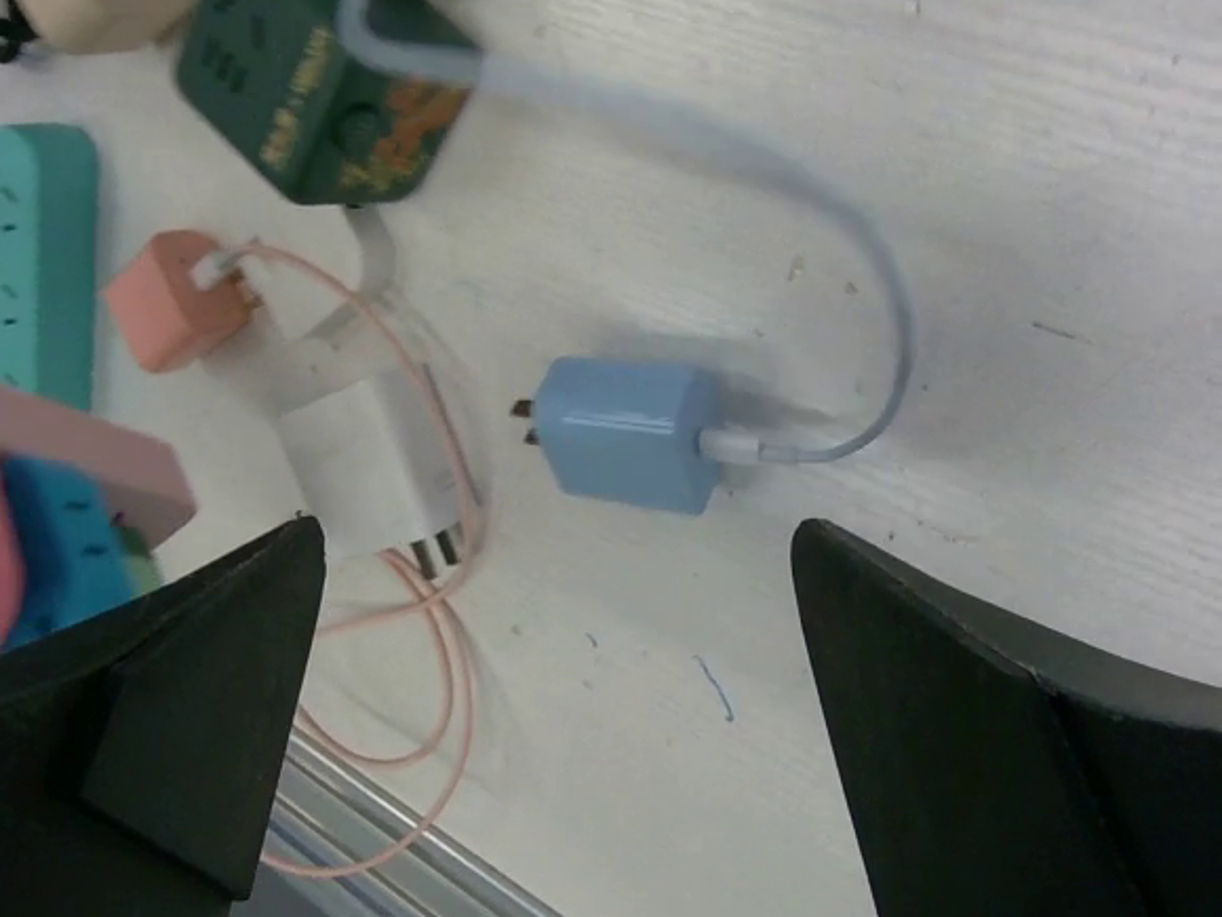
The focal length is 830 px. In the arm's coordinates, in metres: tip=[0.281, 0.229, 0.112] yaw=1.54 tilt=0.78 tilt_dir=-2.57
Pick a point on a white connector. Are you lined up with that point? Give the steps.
White connector: pixel (367, 456)
Spot straight below the gripper: (703, 444)
Offset right in the image ≈ -0.113 m
Offset up in the image ≈ -0.019 m
Image right, in the arm's axes = (cos(yaw), sin(yaw)) = (cos(1.54), sin(1.54)) = (0.031, 1.000)
Image up, in the arm's axes = (-sin(yaw), cos(yaw)) = (-1.000, 0.031)
Move = offset right × image right + offset up × image up = -0.113 × (0.031, 1.000) + (-0.019) × (-1.000, 0.031) = (0.015, -0.114) m
New position = tip + move = (0.281, 0.229) + (0.015, -0.114) = (0.296, 0.115) m
Length of the move = √(0.015² + (-0.114)²) = 0.115 m
Lined up (within 0.02 m)? 0.115 ≥ 0.02, so no
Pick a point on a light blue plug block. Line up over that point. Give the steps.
Light blue plug block: pixel (616, 424)
Spot straight below the gripper: (703, 444)
Offset right in the image ≈ -0.020 m
Offset up in the image ≈ 0.004 m
Image right, in the arm's axes = (cos(yaw), sin(yaw)) = (cos(1.54), sin(1.54)) = (0.031, 1.000)
Image up, in the arm's axes = (-sin(yaw), cos(yaw)) = (-1.000, 0.031)
Move = offset right × image right + offset up × image up = -0.020 × (0.031, 1.000) + 0.004 × (-1.000, 0.031) = (-0.005, -0.020) m
New position = tip + move = (0.281, 0.229) + (-0.005, -0.020) = (0.276, 0.209) m
Length of the move = √((-0.005)² + (-0.020)²) = 0.021 m
Lined up before the move (within 0.02 m)? 0.021 ≥ 0.02, so no
